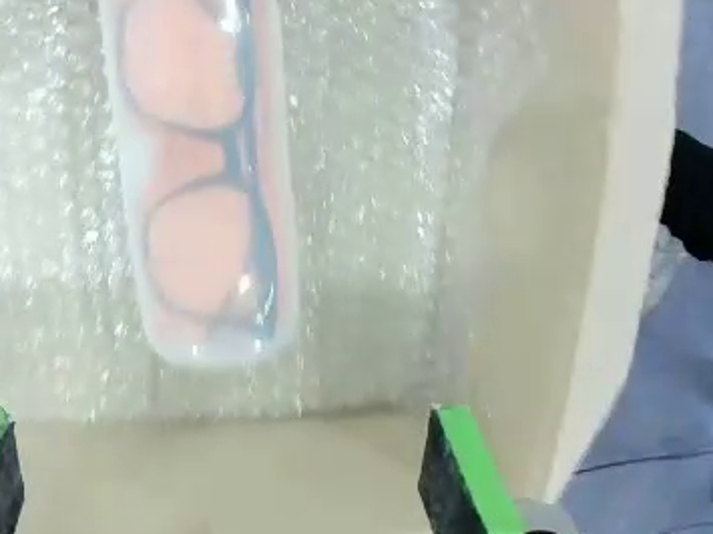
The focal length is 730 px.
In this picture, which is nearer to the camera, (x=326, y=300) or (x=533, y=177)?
(x=533, y=177)

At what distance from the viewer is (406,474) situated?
0.909 feet

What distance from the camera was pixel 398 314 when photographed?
0.996ft

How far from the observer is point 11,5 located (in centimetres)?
23.1

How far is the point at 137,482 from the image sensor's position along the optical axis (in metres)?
0.263

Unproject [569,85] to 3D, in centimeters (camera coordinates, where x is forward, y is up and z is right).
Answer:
(22.1, 5.7, 6.9)

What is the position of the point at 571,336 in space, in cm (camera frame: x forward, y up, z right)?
(23.2, -2.3, 7.1)

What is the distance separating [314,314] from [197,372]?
0.179ft

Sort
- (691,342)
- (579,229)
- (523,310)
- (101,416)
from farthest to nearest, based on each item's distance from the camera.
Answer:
(691,342)
(101,416)
(523,310)
(579,229)

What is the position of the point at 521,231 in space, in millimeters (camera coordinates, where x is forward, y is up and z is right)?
(253, 12, 58)

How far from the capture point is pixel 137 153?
0.242 metres

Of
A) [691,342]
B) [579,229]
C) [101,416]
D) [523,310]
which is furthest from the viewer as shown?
[691,342]

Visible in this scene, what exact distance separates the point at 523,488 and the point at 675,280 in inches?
52.98

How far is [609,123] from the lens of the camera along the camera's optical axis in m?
0.208

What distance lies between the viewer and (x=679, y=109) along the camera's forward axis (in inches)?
53.63

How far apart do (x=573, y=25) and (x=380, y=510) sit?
18.0 cm

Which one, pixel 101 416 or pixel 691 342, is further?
pixel 691 342

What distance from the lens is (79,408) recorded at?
11.48 inches

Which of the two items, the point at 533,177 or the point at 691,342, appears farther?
the point at 691,342

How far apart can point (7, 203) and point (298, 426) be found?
150mm

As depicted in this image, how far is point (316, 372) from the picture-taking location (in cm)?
30.8

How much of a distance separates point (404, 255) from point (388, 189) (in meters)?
0.028

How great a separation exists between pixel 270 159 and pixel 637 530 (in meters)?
1.766
